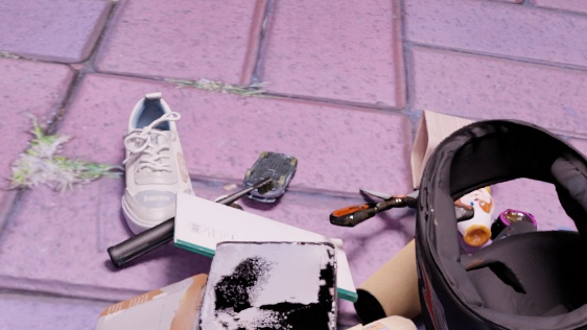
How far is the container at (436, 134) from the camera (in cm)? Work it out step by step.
Edge pixels: (470, 119), (413, 188)
Actual size across the view ≈ 12.7 cm
Apparent size = √((470 - 413)² + (188 - 119)²) = 89 px
Focal length ≈ 960 px
Distance from the camera = focal length × actual size / apparent size = 960 × 12.7 / 89 = 137.0 cm
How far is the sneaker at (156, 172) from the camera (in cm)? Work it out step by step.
Edge pixels: (154, 92), (154, 226)
Actual size across the view ≈ 17.1 cm
Apparent size = 226 - 92 = 134 px
Distance from the camera = focal length × actual size / apparent size = 960 × 17.1 / 134 = 122.5 cm
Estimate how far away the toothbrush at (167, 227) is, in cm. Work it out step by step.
Edge pixels: (110, 259), (274, 180)
Actual size across the view ≈ 21.7 cm
Apparent size = √((274 - 110)² + (259 - 180)²) = 182 px
Distance from the camera = focal length × actual size / apparent size = 960 × 21.7 / 182 = 114.5 cm
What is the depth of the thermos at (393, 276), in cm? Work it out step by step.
Edge pixels: (413, 239), (413, 319)
Actual size across the view ≈ 9.3 cm
Apparent size = 319 - 239 = 80 px
Distance from the camera = focal length × actual size / apparent size = 960 × 9.3 / 80 = 111.6 cm
